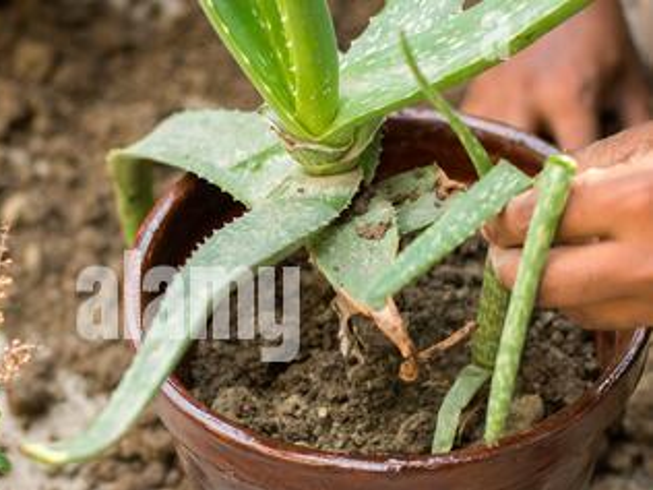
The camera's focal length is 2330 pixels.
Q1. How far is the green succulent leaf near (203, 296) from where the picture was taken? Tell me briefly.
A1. Somewhere near 47.5 inches.

